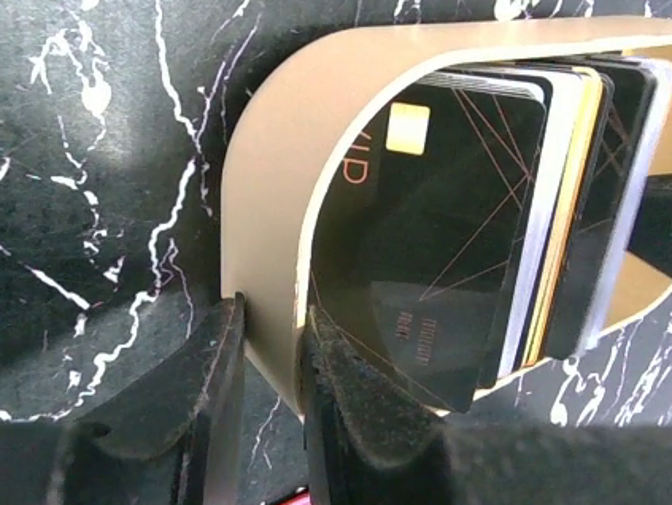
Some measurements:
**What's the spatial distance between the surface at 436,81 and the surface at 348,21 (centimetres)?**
3.7

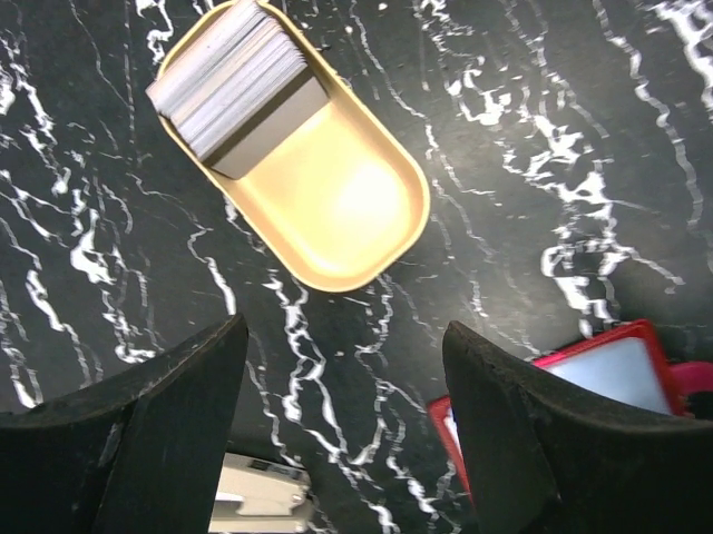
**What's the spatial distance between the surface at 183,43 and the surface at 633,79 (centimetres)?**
28.7

